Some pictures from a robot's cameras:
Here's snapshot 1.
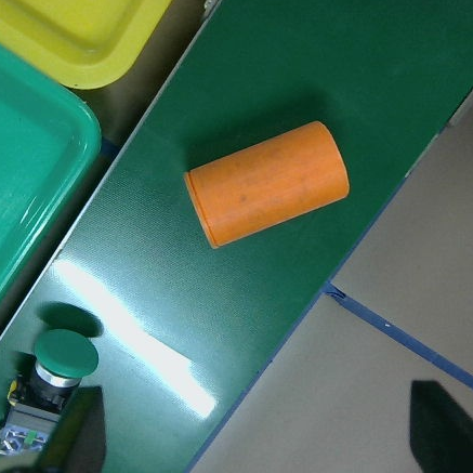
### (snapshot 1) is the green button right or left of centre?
Left.

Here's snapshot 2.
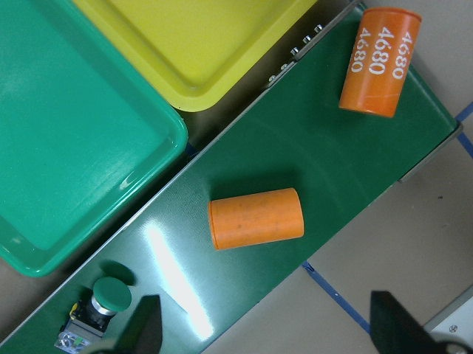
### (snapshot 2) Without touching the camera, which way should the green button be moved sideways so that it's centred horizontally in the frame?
Right.

